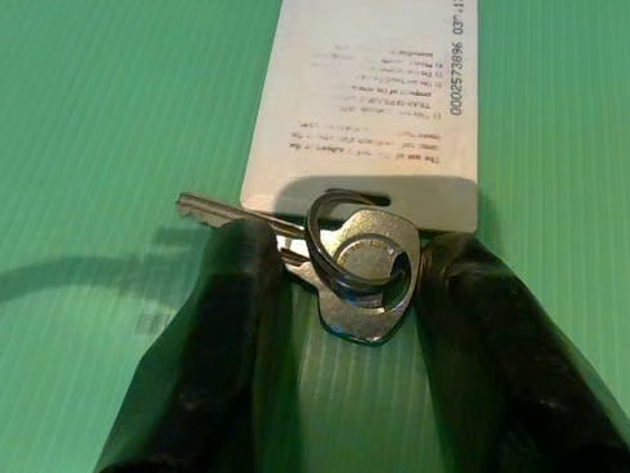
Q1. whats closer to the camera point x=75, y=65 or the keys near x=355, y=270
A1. The keys near x=355, y=270

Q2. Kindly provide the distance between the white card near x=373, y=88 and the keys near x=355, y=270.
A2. 4.5 cm

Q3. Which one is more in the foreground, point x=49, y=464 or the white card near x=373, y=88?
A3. Point x=49, y=464

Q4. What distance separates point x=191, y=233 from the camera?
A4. 11.3 cm

